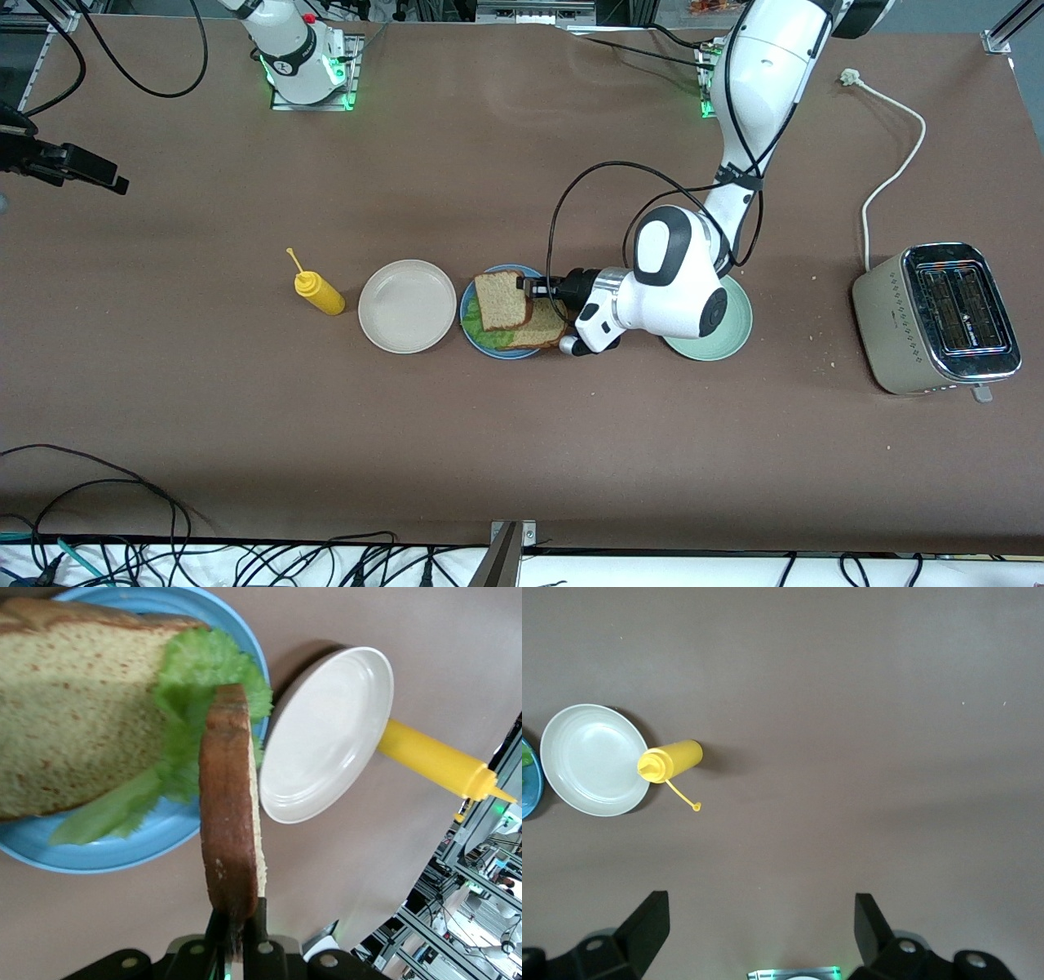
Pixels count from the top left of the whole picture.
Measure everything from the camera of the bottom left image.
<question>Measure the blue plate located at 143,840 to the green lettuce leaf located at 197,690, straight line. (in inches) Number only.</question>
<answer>5.5</answer>
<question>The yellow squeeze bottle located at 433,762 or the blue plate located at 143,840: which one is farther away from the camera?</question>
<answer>yellow squeeze bottle</answer>
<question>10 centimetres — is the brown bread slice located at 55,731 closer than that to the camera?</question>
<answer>no</answer>
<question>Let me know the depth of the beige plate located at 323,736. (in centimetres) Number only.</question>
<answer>42.1</answer>
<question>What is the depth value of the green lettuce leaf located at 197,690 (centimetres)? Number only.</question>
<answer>19.3</answer>
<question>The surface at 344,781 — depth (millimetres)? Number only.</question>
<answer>480</answer>
